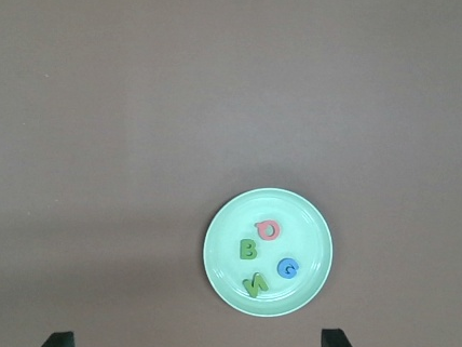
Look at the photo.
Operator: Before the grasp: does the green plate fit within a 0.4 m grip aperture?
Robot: Yes
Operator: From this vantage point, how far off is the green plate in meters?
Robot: Approx. 0.655 m
